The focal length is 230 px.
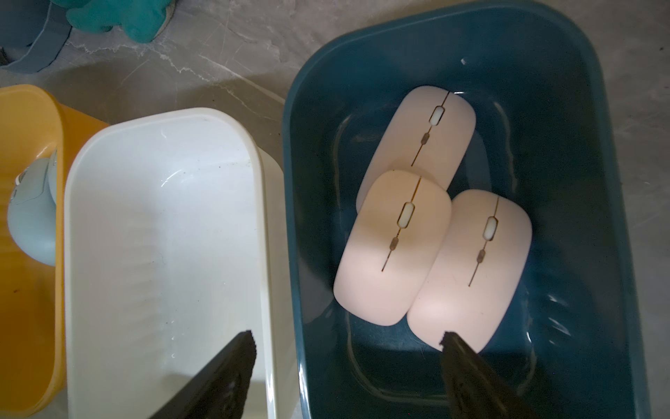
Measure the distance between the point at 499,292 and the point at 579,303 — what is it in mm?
37

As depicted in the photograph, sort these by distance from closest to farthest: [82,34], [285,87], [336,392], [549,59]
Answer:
[549,59] → [336,392] → [285,87] → [82,34]

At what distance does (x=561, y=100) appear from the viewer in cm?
13.0

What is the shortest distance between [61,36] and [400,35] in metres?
0.377

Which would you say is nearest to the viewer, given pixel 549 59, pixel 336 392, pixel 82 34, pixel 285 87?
pixel 549 59

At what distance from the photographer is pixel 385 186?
0.152m

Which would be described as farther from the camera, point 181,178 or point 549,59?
point 181,178

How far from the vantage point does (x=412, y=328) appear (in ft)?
0.562

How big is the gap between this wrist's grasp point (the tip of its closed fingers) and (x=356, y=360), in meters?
0.111

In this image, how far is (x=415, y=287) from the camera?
0.156 m

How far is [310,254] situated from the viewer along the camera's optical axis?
0.493 ft

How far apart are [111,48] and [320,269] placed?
325mm

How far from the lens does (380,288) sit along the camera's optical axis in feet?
0.520

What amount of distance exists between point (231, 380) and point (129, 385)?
20.0 centimetres

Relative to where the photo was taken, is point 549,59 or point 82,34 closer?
point 549,59

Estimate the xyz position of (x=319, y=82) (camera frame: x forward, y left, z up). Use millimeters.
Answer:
(149, 13, 76)

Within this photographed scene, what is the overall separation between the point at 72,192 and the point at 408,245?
0.243 m

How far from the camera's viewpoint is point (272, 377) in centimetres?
13.7

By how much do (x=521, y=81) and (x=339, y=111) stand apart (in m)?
0.121

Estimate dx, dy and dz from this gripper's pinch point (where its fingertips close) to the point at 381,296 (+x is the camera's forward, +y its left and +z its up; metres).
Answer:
(0.065, -0.027, -0.004)

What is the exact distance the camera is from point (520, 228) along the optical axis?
153 millimetres

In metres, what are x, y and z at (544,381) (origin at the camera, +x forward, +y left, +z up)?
(0.157, -0.137, -0.107)

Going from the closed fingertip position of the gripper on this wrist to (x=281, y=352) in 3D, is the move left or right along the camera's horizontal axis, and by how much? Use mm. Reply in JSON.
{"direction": "left", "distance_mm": 37}

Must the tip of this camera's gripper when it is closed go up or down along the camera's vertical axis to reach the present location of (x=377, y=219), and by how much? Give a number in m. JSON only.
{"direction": "up", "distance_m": 0.045}

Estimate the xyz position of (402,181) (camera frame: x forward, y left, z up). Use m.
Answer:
(0.149, -0.040, 0.017)

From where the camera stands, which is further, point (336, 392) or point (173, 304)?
point (173, 304)

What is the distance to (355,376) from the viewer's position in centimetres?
18.4
